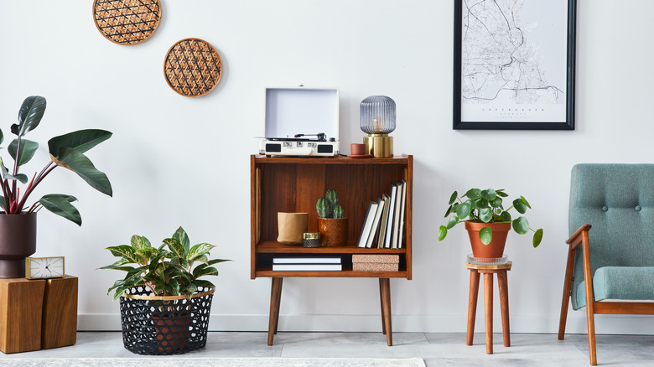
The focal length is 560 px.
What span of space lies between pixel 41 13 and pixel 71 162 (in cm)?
88

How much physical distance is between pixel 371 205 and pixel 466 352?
0.77m

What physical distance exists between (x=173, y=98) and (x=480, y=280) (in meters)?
1.74

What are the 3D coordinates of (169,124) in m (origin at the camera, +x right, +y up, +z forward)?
(-0.78, 0.29, 2.80)

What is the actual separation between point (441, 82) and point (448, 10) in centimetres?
36

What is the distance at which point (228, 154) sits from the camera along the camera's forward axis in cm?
280

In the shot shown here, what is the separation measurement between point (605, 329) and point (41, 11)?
3.20m

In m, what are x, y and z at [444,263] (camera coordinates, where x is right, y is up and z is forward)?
(0.59, -0.40, 2.81)

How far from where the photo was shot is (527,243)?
2.81m

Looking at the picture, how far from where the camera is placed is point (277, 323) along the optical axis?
2.78 meters

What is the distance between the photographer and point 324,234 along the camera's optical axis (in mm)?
2551

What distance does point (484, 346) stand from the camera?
8.36 feet

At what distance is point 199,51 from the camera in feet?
9.02

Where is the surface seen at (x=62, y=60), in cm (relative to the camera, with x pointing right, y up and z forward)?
(-131, 61, 279)

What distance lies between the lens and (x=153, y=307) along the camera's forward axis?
7.66ft

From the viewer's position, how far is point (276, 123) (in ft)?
9.04

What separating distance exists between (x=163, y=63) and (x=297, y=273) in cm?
124

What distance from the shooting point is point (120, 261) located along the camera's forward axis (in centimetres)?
244
